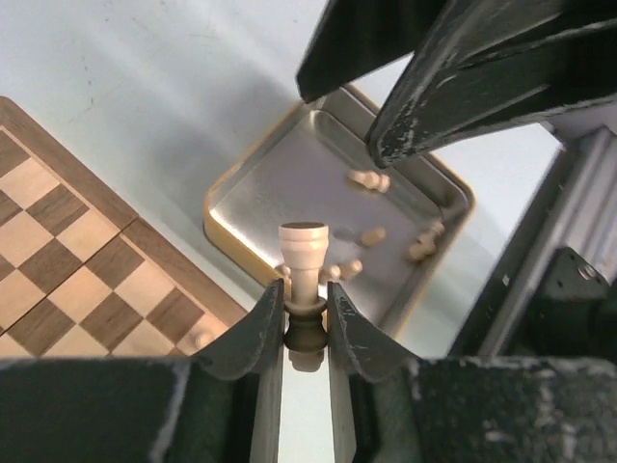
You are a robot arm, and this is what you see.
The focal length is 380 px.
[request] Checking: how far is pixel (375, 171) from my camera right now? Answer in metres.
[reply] 0.383 m
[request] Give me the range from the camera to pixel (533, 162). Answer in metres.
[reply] 0.457 m
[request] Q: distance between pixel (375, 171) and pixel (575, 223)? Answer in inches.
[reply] 10.4 in
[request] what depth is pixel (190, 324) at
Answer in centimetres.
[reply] 27.8 cm
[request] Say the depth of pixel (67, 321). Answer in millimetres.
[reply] 257 mm
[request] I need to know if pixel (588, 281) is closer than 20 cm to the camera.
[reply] Nope
